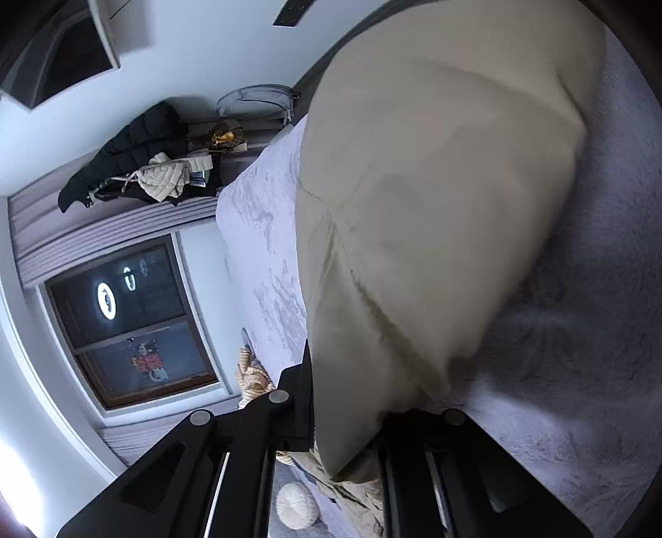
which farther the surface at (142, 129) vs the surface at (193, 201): The surface at (193, 201)
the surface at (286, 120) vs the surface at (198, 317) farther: The surface at (198, 317)
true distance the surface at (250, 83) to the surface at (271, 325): 1.35 metres
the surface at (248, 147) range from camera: 1.50 metres
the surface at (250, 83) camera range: 1.09 metres
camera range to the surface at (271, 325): 0.68 metres
